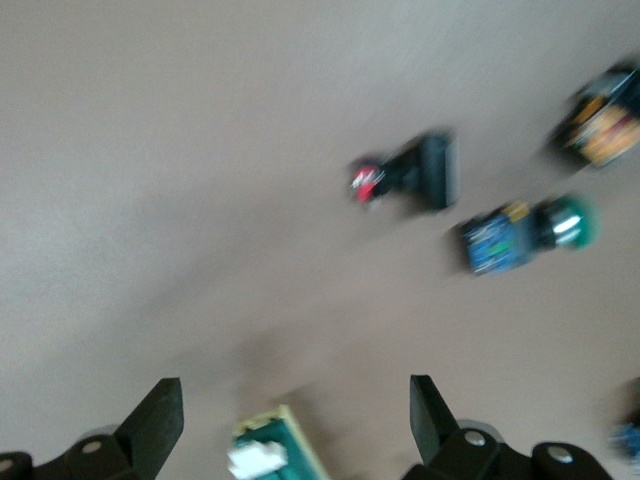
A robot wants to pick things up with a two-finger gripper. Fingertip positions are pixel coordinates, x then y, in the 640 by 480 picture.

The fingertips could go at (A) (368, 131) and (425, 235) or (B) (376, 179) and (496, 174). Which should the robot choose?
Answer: A

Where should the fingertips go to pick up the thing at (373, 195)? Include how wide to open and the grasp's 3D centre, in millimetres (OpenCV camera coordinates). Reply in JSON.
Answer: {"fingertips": [[413, 110], [420, 229]], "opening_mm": 80, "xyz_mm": [64, -46, 260]}

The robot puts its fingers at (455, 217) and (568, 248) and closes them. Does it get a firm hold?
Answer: Yes

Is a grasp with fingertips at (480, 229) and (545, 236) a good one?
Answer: No

